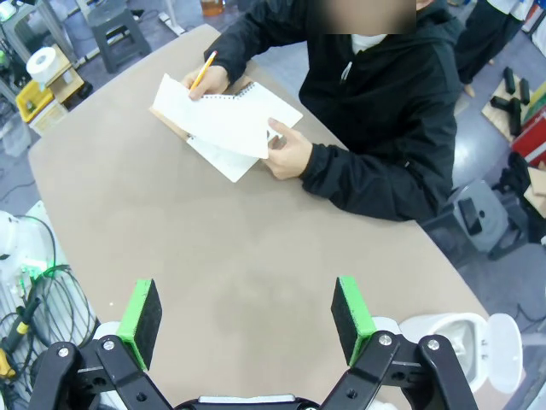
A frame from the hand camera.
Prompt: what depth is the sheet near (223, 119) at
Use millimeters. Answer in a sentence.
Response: The sheet near (223, 119) is at a depth of 540 mm.

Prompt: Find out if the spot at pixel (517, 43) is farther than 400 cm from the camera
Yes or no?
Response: No.

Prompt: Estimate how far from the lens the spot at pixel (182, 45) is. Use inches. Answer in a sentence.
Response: The depth of the spot at pixel (182, 45) is 27.9 in.

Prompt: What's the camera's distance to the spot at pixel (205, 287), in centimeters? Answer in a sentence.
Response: The camera is separated from the spot at pixel (205, 287) by 52.9 cm.

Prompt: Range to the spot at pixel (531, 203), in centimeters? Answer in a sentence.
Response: The camera sees the spot at pixel (531, 203) at a depth of 103.1 cm.

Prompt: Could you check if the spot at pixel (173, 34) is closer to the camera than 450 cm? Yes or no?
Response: Yes.

